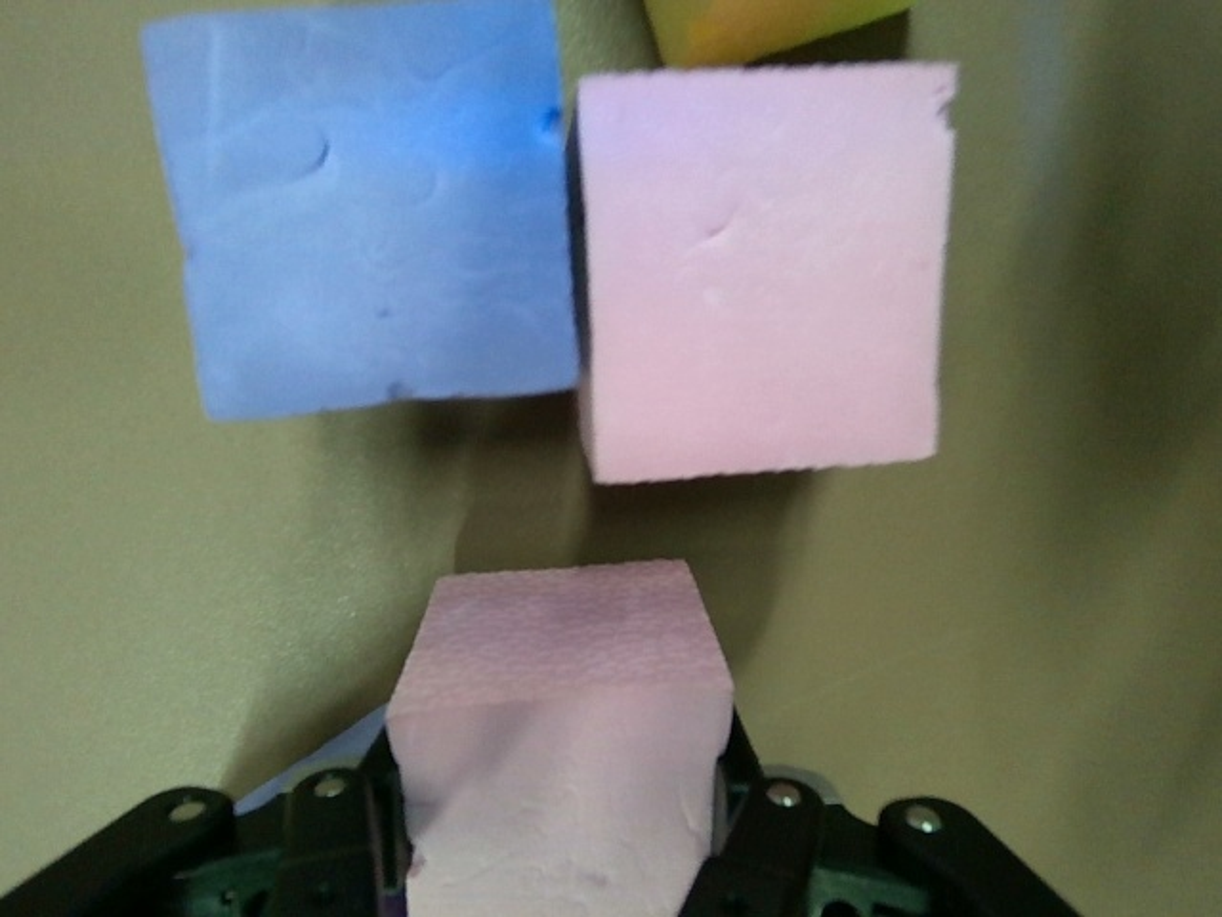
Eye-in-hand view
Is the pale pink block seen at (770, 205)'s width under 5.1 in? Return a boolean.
True
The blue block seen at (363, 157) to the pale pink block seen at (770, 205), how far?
The vector from the blue block seen at (363, 157) to the pale pink block seen at (770, 205) has a length of 0.063 m.
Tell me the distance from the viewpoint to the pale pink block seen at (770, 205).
From where the picture was taken, the pale pink block seen at (770, 205) is about 0.116 m away.
